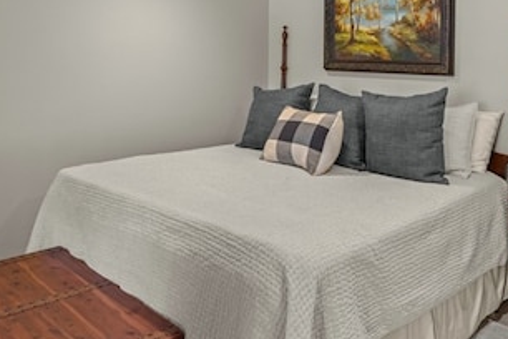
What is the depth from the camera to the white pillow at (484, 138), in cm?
324.8
